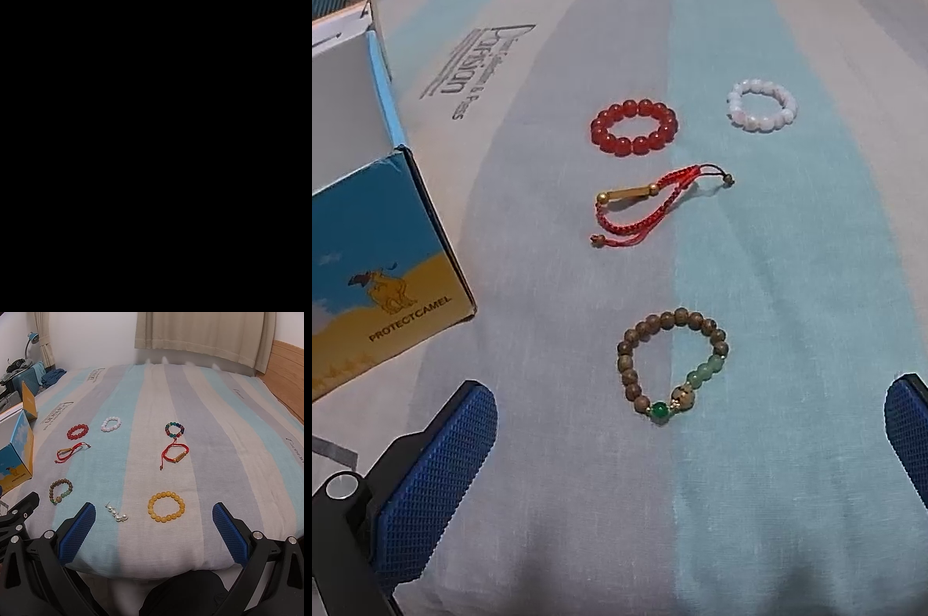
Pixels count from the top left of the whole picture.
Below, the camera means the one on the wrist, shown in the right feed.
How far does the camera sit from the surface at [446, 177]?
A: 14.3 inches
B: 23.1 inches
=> A: 14.3 inches
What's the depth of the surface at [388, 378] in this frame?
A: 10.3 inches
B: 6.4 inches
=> A: 10.3 inches
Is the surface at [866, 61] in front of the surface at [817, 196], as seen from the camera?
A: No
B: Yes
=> A: No
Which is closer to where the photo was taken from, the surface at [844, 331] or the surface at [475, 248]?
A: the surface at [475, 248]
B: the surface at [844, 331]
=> B: the surface at [844, 331]
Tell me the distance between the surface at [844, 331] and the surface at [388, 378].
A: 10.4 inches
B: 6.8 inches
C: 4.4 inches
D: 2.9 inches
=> A: 10.4 inches
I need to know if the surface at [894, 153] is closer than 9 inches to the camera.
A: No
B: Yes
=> A: No
